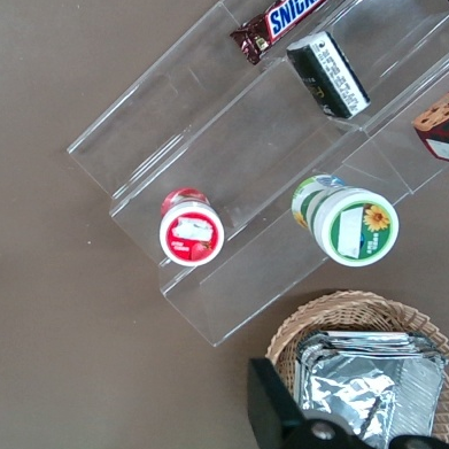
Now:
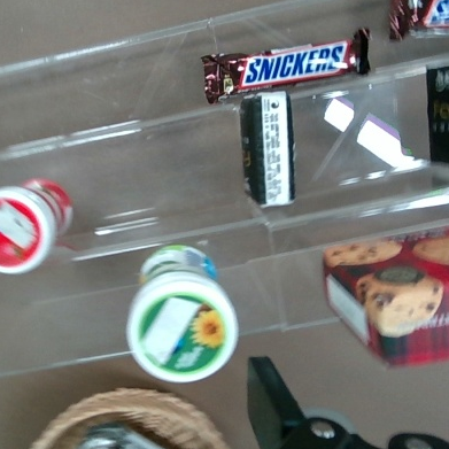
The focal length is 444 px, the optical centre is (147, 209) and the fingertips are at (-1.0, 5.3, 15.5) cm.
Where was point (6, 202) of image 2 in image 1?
[181, 217]
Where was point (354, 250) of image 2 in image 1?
[436, 111]
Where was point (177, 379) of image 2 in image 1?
[371, 261]
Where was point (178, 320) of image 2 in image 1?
[354, 224]
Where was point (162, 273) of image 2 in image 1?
[322, 202]
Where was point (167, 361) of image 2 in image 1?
[359, 253]
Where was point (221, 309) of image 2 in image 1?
[377, 201]
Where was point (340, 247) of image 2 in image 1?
[423, 114]
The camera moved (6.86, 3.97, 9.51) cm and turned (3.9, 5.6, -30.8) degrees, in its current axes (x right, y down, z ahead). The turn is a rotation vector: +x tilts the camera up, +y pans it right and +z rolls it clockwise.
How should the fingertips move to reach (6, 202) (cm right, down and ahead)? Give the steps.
Same point in image 1: (181, 217)
Lens distortion: small
With the camera's turn undone = (181, 217) rotated by (-3.9, -5.6, 30.8) degrees = (123, 251)
Disparity in x = 123 - 6 = 117 px
Pixels from centre = 123 - 147 = -24 px
Depth = (focal length * move right - pixels from centre * move ahead) / disparity = (444 * 6.86 - (-24) * 9.51) / 117 = (3045.84 - (-228.24)) / 117 = 3274.08 / 117 = 28.0 cm
Right of the camera = (x - centre x) * depth / focal length = (6 - 147) * 28.0 / 444 = -8.9 cm
Down from the camera = (y - centre y) * depth / focal length = (202 - 209) * 28.0 / 444 = -0.4 cm
Offset = (right, down, depth) - fingertips = (-8.9, -0.4, 28.0) - (-1.0, 5.3, 15.5) = (-7.9, -5.7, 12.5) cm
Between the fingers? no
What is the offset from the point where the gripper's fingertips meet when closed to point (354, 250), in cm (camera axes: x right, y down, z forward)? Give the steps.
Same point in image 1: (436, 111)
Lens distortion: small
With the camera's turn undone = (436, 111) rotated by (-3.9, -5.6, 30.8) degrees = (380, 286)
Disparity in y = 286 - 250 = 36 px
Pixels from centre = 286 - 209 = 77 px
Depth = (focal length * move down - pixels from centre * move ahead) / disparity = (444 * 3.97 - 77 * 9.51) / 36 = (1762.68 - 732.27) / 36 = 1030.41 / 36 = 28.6 cm
Right of the camera = (x - centre x) * depth / focal length = (354 - 147) * 28.6 / 444 = 13.3 cm
Down from the camera = (y - centre y) * depth / focal length = (250 - 209) * 28.6 / 444 = 2.6 cm
Offset = (right, down, depth) - fingertips = (13.3, 2.6, 28.6) - (-1.0, 5.3, 15.5) = (14.3, -2.7, 13.1) cm
Between the fingers? no
